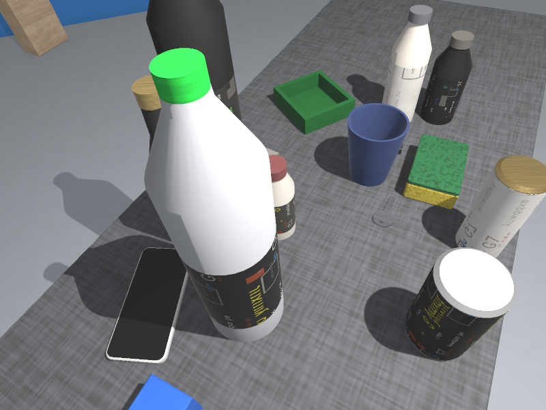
Along the camera's viewing axis, the can at 459,303 is 298 mm out.
When the bottle at 448,80 and the cup at 372,153 are compared by distance to the camera, the closer is the cup.
The vector from the cup at 372,153 to the can at 459,303 has a length of 234 mm.
The phone at 149,309 lies at roughly 434 mm from the camera.
Relative to the camera, the surface at 502,162 sits at a depth of 375 mm.
The distance between the lens and the surface at 193,57 is 200 mm.
The picture puts the surface at 437,125 at a depth of 616 mm.
Measured from the camera, the surface at 171,200 is 230 mm away.
